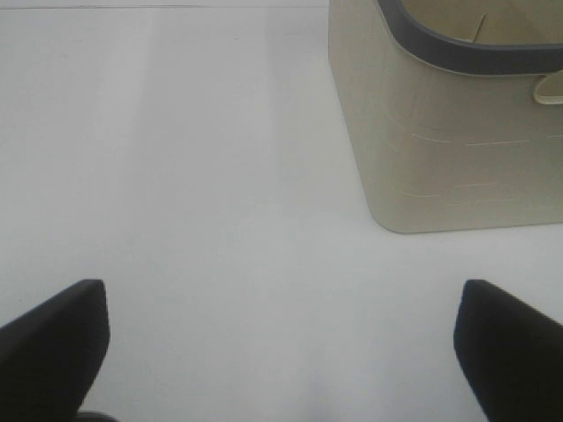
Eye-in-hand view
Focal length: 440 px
Estimate the distance from the camera to the beige bin at pixel (452, 149). Answer in millimetres. Reply in plain English. It may not be in the frame, in which case answer 'skip'. Answer: About 320 millimetres.
Compared with point (84, 270), is point (60, 401) farther from the camera? Answer: no
What is the depth value of point (120, 388)? Answer in millimetres. Reply in plain English. Answer: Maybe 341 millimetres.
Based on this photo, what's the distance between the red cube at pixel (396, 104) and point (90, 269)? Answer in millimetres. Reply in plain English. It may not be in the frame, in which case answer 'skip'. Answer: skip
